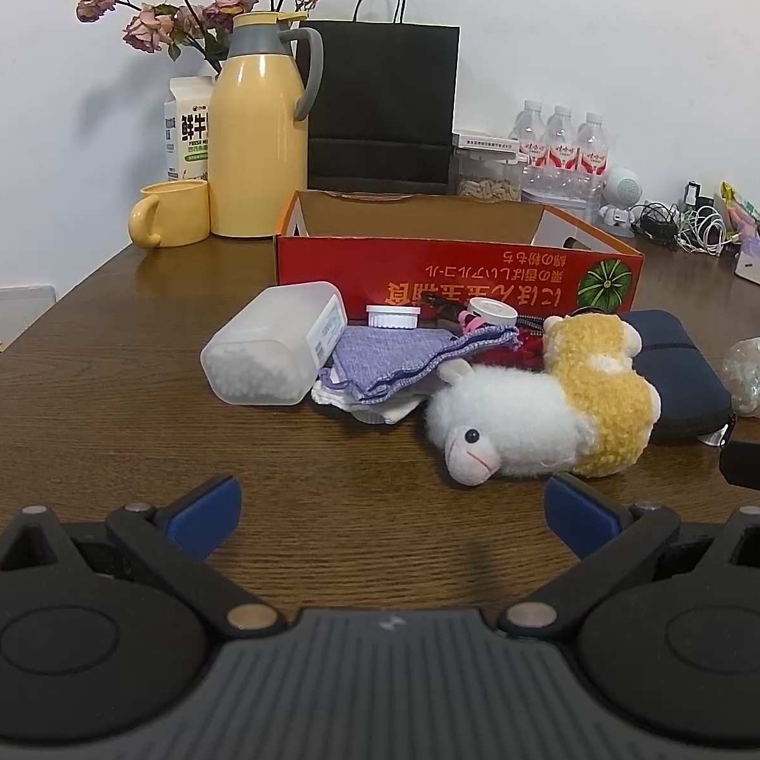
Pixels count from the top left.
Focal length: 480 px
[request] Relative to the purple cloth at [383, 355], which way is the plastic container at [266, 355] in the photo: right or left?
[reply] left
[request] In the photo, is the red box at [383, 248] right or left of the plastic container at [266, 355]?
[reply] right
